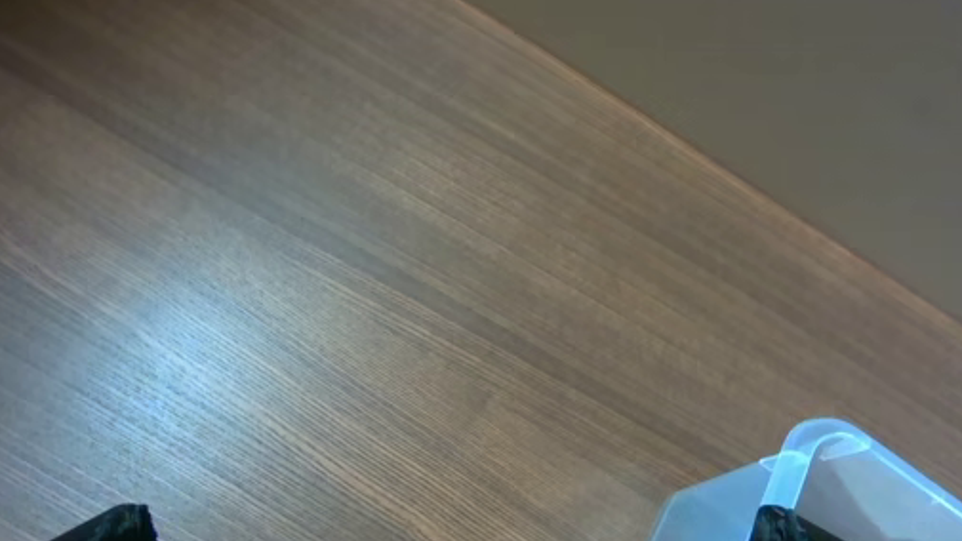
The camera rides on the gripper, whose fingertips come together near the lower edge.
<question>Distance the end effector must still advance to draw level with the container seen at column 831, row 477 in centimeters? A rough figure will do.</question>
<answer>About 17 centimetres.</answer>
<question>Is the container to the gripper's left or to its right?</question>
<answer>Right.</answer>
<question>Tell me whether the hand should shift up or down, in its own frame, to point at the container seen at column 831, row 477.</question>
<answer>Down.</answer>
